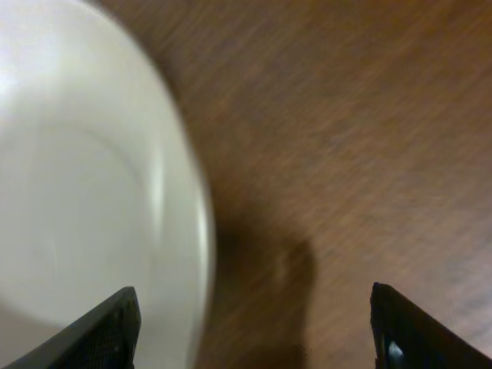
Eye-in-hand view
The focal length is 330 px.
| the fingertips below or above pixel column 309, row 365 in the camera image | above |
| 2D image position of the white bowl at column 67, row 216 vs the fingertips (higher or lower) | higher |
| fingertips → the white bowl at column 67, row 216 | 0.111 metres |
